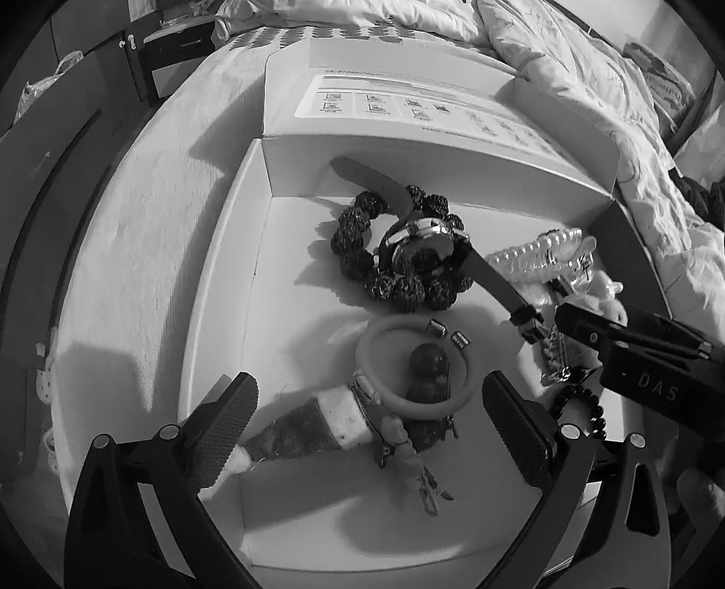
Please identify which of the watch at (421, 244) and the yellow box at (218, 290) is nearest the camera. yellow box
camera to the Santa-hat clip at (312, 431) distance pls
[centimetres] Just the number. 10.6
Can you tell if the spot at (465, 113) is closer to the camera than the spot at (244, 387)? no
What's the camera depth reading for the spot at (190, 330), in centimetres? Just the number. 9.3
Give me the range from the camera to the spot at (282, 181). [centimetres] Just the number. 18.4
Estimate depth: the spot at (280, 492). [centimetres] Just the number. 10.9
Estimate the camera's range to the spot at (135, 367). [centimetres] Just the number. 12.0
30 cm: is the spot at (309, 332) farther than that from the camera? no
